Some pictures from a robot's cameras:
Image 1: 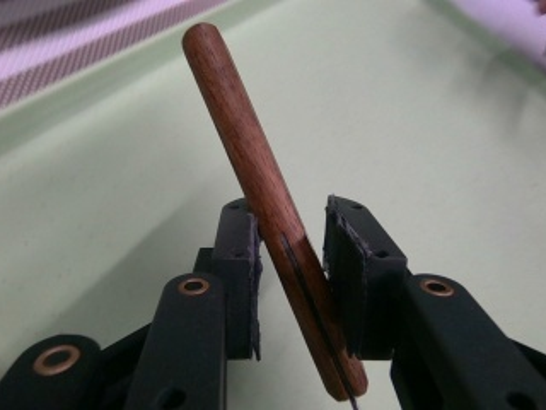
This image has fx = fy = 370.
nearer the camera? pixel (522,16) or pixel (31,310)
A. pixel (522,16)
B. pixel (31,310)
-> B.
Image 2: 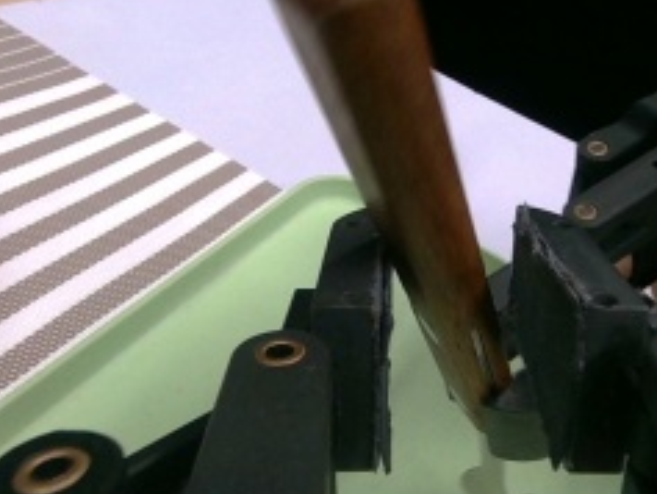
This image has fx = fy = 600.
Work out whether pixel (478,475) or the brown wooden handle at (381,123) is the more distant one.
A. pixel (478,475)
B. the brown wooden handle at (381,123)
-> A.
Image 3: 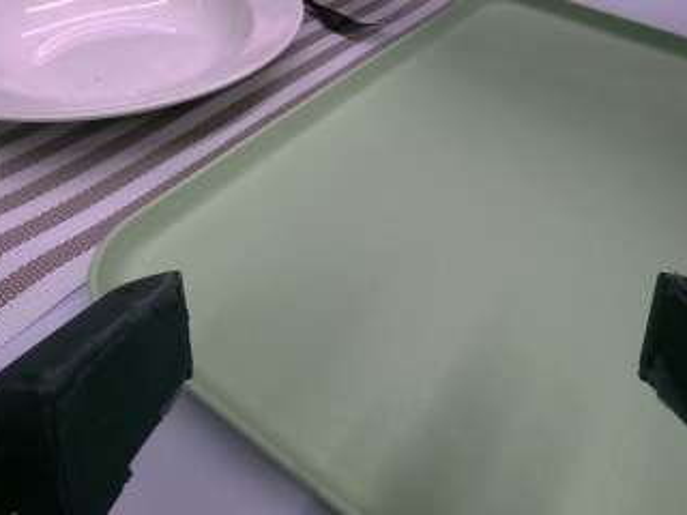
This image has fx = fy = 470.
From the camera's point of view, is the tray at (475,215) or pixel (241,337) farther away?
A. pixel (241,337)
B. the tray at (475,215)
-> B.
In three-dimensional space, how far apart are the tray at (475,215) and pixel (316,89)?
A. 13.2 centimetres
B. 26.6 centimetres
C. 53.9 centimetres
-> A.
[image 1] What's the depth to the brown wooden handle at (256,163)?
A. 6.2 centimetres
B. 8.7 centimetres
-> B.
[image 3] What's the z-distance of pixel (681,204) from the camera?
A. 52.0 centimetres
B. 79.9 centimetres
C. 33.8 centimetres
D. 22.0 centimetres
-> D.
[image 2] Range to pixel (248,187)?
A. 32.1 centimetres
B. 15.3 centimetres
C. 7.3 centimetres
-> A.
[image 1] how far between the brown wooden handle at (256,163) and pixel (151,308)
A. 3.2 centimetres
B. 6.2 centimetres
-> B.
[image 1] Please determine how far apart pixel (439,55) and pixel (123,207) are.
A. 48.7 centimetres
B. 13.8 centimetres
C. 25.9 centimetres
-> C.
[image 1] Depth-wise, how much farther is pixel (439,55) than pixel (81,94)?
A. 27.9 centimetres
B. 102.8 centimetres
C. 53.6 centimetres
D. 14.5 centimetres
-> D.
